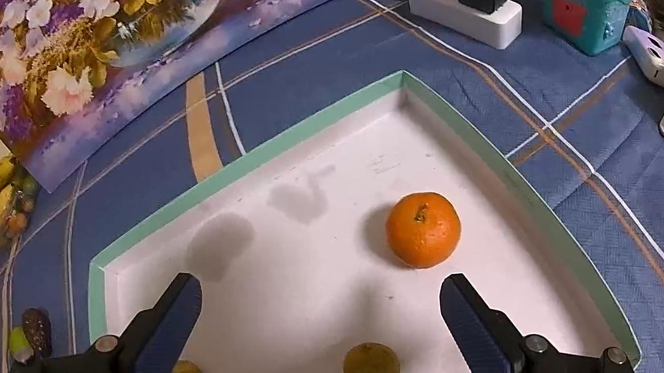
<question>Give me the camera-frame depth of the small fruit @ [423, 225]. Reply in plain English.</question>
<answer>It's about 15 cm away.</answer>
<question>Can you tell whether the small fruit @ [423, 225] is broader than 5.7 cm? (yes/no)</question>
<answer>no</answer>
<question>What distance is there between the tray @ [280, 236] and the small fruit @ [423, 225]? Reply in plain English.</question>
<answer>Best guess: 10 cm.</answer>
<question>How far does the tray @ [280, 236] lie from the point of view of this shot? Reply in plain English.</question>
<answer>The depth is 21 cm.</answer>
